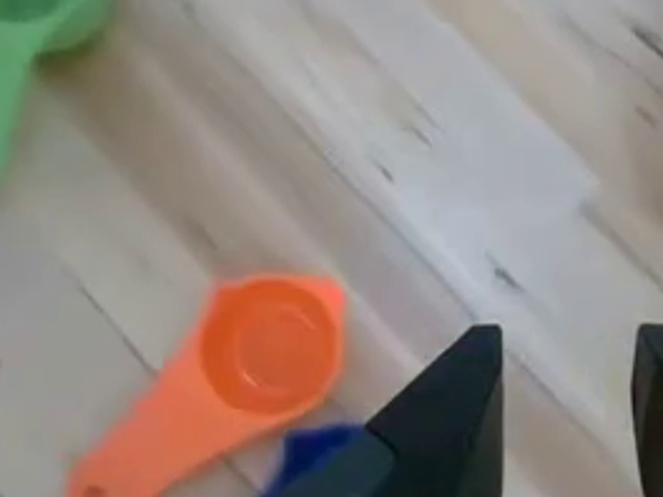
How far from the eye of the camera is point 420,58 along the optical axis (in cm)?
41.7

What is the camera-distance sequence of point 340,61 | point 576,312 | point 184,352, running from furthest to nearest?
point 340,61 → point 576,312 → point 184,352

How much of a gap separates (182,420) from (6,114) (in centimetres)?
14.9

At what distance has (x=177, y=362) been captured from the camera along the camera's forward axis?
35.0 cm

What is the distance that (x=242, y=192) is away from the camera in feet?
1.308

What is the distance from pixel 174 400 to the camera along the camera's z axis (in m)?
0.347

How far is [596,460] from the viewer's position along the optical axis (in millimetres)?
362

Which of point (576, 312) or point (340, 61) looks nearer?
point (576, 312)

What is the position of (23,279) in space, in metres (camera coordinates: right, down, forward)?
(-0.130, 0.013, 0.390)

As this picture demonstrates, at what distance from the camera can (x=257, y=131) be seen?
0.407 m

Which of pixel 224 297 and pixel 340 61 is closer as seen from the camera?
pixel 224 297

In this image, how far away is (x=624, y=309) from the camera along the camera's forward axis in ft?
1.247

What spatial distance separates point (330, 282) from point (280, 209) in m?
0.058

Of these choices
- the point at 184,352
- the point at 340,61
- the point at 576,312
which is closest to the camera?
the point at 184,352

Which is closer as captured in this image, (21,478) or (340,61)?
(21,478)

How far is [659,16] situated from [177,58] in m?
0.255

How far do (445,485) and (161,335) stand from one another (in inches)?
12.92

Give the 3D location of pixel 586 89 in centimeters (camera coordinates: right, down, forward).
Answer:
(13.3, -8.4, 41.2)

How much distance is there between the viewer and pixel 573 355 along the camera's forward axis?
14.76 inches

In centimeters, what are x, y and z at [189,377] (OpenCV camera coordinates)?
(-5.4, 5.1, 34.7)

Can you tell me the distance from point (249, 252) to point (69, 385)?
9.3 cm

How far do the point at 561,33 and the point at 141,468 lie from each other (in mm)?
290

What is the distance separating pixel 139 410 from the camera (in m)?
0.351
